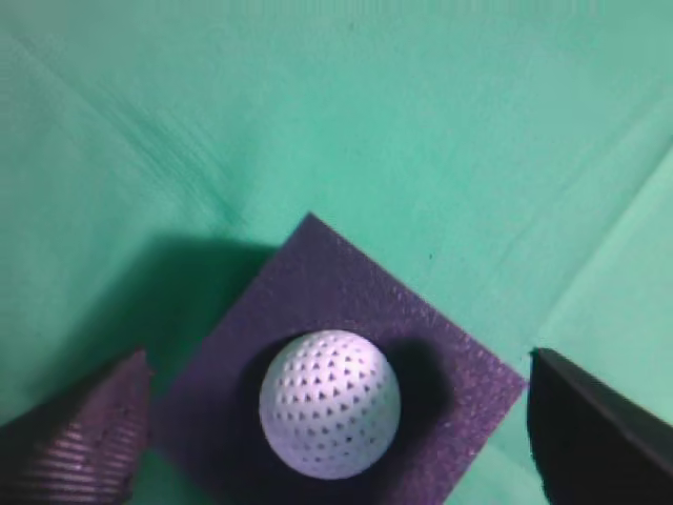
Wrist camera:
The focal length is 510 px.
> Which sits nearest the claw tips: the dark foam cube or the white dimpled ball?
white dimpled ball
